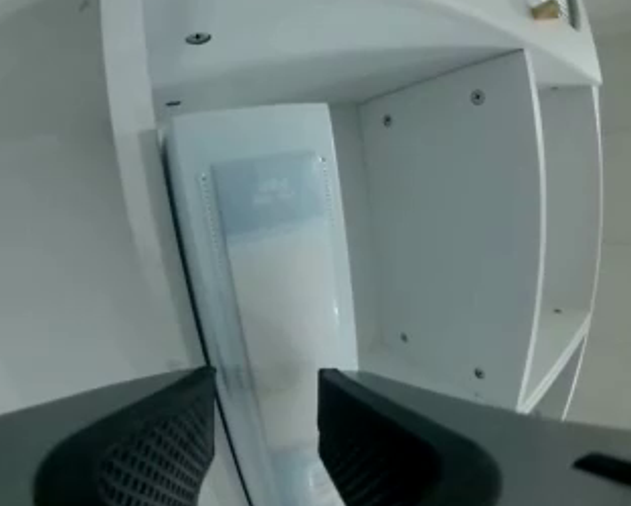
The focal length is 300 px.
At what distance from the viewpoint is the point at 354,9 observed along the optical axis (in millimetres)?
133

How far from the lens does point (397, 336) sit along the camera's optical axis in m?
0.466

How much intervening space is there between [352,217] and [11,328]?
451 millimetres

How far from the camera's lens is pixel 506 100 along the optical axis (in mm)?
248

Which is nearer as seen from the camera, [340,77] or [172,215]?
[172,215]

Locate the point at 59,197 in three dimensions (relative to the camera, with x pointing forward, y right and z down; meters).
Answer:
(0.243, -0.259, -0.054)

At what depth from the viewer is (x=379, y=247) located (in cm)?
45.5

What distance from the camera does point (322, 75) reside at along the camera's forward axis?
246 mm

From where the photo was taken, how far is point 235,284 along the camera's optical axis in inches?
3.85

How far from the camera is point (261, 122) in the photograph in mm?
92

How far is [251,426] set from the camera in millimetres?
110

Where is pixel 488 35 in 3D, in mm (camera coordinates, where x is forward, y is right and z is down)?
(187, 136, -157)

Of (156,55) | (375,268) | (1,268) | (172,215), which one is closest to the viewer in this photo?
(172,215)

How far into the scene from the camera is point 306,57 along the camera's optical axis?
7.68 inches

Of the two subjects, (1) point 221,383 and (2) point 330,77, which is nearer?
(1) point 221,383

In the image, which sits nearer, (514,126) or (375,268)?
(514,126)

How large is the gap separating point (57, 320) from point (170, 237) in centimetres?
29.0

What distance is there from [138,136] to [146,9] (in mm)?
62

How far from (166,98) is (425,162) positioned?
0.286 metres

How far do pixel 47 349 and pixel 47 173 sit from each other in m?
0.196

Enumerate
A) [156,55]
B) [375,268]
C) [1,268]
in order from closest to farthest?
[156,55] < [1,268] < [375,268]

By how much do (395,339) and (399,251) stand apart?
142mm

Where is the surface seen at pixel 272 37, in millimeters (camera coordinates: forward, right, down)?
(151, -22, -124)
